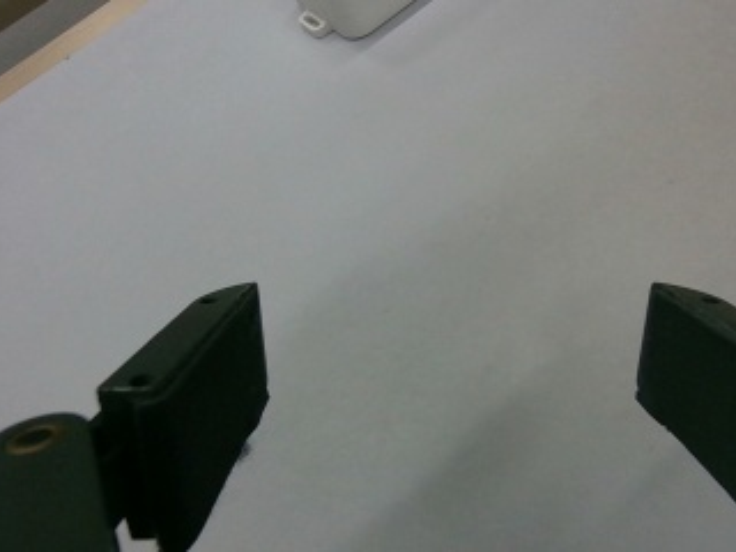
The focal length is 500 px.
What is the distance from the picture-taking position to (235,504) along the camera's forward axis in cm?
16.4

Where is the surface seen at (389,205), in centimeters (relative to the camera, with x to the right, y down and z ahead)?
(0.9, -2.8, 20.3)

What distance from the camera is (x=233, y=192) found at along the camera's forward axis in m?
0.24

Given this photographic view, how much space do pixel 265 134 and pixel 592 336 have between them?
0.595 ft

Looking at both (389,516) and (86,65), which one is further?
(86,65)

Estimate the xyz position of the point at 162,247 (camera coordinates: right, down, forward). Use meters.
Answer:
(-0.093, -0.013, 0.236)

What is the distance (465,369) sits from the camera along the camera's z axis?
0.16 metres

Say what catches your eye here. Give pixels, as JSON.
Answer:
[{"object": "power strip", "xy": [353, 14]}]

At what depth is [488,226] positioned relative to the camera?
0.18 m

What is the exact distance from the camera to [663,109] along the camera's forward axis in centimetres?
18.1

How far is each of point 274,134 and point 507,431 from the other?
178mm

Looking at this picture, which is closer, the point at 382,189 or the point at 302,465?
the point at 302,465

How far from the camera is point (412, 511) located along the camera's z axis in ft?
0.47

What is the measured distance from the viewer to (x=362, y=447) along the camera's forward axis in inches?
6.25

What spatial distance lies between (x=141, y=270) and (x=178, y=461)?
184 mm

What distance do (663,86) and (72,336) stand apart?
267 millimetres

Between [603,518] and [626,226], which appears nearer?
[603,518]

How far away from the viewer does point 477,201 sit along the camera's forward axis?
190mm
